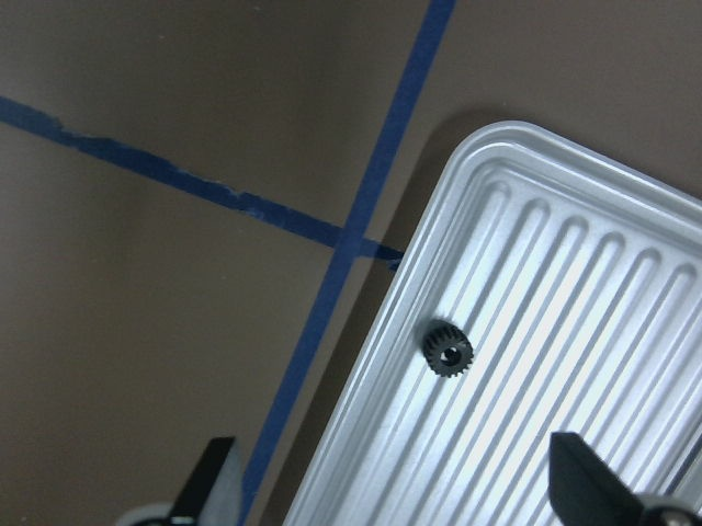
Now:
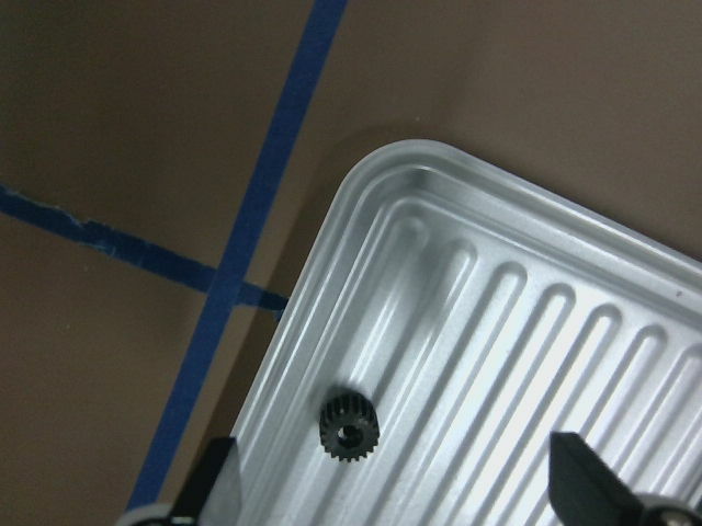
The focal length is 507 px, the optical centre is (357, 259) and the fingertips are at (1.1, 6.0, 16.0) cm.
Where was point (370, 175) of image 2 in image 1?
[469, 151]
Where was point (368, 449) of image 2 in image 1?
[464, 367]
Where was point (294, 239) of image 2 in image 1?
[405, 203]
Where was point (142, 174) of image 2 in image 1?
[287, 154]
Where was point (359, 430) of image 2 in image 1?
[457, 351]
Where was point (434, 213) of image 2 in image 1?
[517, 178]
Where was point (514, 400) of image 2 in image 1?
[576, 327]
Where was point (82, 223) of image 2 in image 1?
[238, 194]
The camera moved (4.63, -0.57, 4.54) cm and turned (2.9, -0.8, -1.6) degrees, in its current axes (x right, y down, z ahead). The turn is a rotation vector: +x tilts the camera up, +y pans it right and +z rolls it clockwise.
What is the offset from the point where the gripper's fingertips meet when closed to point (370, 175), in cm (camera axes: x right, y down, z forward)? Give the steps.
In image 1: (469, 151)
Lens distortion: small
With the camera's turn undone = (469, 151) rotated by (-2.9, 0.8, 1.6) degrees = (478, 180)
Shift in x = 478 - 370 = 108 px
Pixels from centre = 478 - 357 = 121 px
Depth = (focal length * move right - pixels from centre * move ahead) / shift = (507 * 4.63 - 121 * 4.54) / 108 = (2347.41 - 549.34) / 108 = 1798.07 / 108 = 16.6 cm
Right of the camera = (x - centre x) * depth / focal length = (370 - 357) * 16.6 / 507 = 0.4 cm
Down from the camera = (y - centre y) * depth / focal length = (175 - 259) * 16.6 / 507 = -2.8 cm
Offset = (right, down, depth) - fingertips = (0.4, -2.8, 16.6) - (1.1, 6.0, 16.0) = (-0.7, -8.8, 0.6) cm
Between the fingers? no
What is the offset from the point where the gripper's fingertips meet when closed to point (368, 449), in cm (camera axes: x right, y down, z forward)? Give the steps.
In image 1: (464, 367)
Lens distortion: small
With the camera's turn undone = (464, 367) rotated by (-2.9, 0.8, 1.6) degrees = (469, 398)
Shift in x = 469 - 368 = 101 px
Pixels from centre = 469 - 357 = 112 px
Depth = (focal length * move right - pixels from centre * move ahead) / shift = (507 * 4.63 - 112 * 4.54) / 101 = (2347.41 - 508.48) / 101 = 1838.93 / 101 = 18.2 cm
Right of the camera = (x - centre x) * depth / focal length = (368 - 357) * 18.2 / 507 = 0.4 cm
Down from the camera = (y - centre y) * depth / focal length = (449 - 259) * 18.2 / 507 = 6.8 cm
Offset = (right, down, depth) - fingertips = (0.4, 6.8, 18.2) - (1.1, 6.0, 16.0) = (-0.7, 0.8, 2.2) cm
Between the fingers? no
